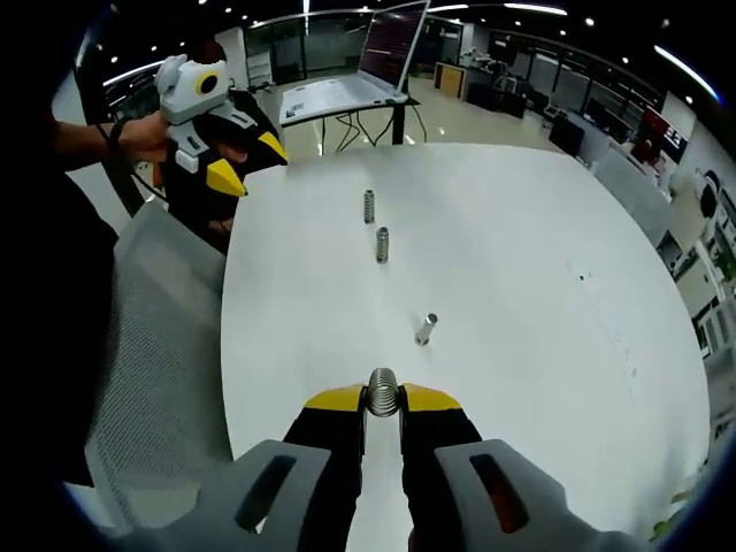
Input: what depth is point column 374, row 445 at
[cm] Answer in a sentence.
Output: In this image, the depth of point column 374, row 445 is roughly 20.6 cm.
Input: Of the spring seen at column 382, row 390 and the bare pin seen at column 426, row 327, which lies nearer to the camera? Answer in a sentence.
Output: Comparing the spring seen at column 382, row 390 with the bare pin seen at column 426, row 327, the nearer to the camera is the spring.
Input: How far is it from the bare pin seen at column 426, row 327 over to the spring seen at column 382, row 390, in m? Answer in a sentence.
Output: The 3D distance between the bare pin seen at column 426, row 327 and the spring seen at column 382, row 390 comes to 0.130 m.
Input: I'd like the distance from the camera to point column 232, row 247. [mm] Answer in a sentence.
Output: Along the camera's viewing axis, point column 232, row 247 is 356 mm out.
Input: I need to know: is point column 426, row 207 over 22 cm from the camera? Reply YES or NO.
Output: YES
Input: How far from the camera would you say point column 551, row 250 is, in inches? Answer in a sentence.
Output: Along the camera's viewing axis, point column 551, row 250 is 14.2 in out.
